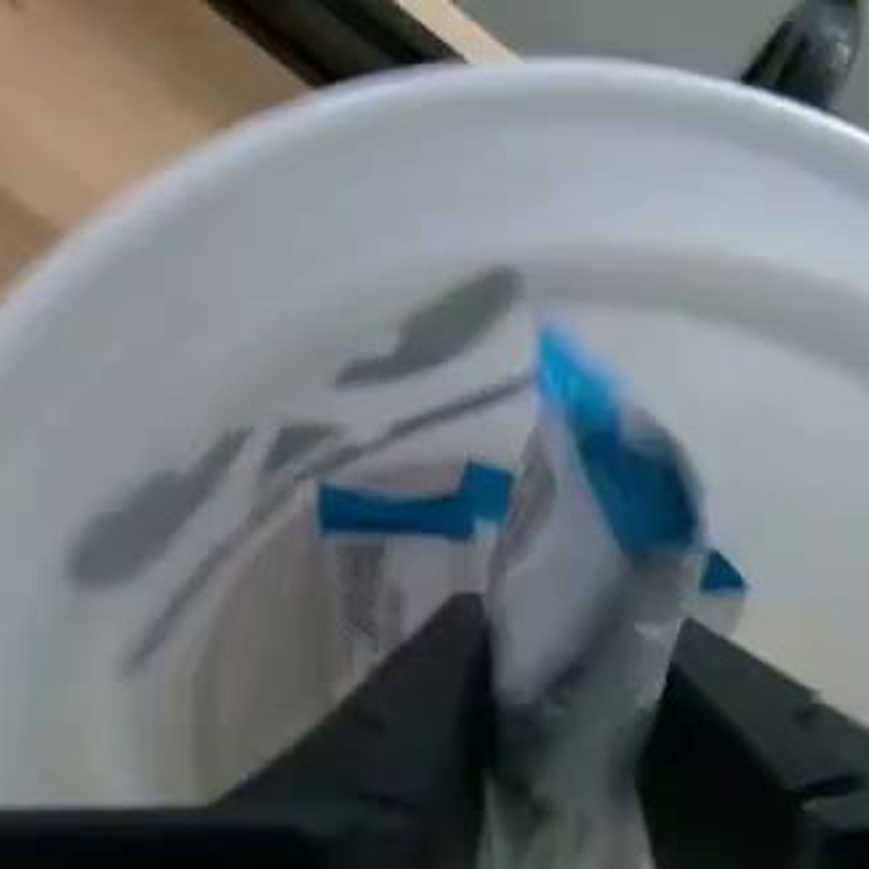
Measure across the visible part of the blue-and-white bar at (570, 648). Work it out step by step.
Physical size: about 1.8 cm
Endpoints: (489, 640), (670, 658)
Size in the image = sqrt((670 - 489)^2 + (658 - 640)^2) = 182 px
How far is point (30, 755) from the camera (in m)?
0.102
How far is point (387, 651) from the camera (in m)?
0.184
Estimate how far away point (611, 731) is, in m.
0.083
